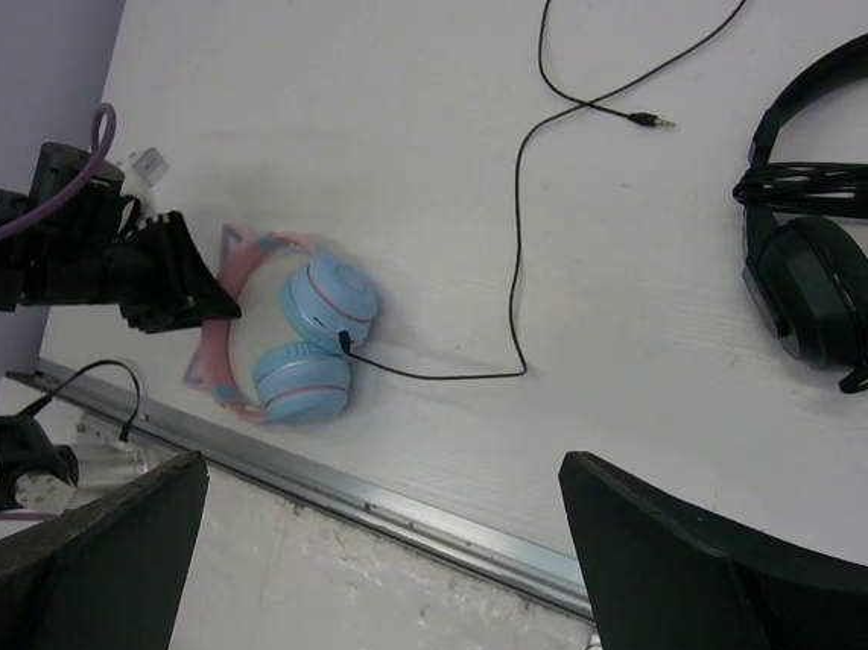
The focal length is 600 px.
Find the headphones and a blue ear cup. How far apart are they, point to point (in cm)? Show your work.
Headphones: pixel (804, 272), depth ≈ 31.7 cm
Blue ear cup: pixel (301, 380), depth ≈ 48.2 cm
Gap across the image ≈ 30.0 cm
Depth gap = 48.2 − 31.7 = 16.5 cm
Total distance = √(gap across the image² + depth gap²) = √(30.0² + 16.5²) = 34.2 cm
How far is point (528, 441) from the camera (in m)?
0.449
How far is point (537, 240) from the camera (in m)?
0.464
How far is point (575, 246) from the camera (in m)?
0.449
